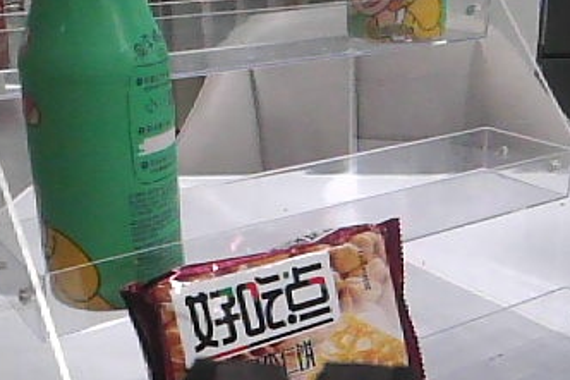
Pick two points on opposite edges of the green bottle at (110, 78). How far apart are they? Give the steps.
Real span ~ 6.2 cm
Edge pixels: (23, 89), (168, 72)
Span in the image = sqrt((168 - 23)**2 + (89 - 72)**2) = 146 px
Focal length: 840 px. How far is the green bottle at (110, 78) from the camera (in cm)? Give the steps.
Distance from the camera = focal length * real span / span in the image = 840 * 6.2 / 146 = 35.7 cm
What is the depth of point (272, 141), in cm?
104.4
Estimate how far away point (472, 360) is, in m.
0.541
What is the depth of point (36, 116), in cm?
36.4
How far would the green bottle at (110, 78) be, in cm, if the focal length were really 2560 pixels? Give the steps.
Distance from the camera = focal length * real span / span in the image = 2560 * 6.2 / 146 = 108.7 cm
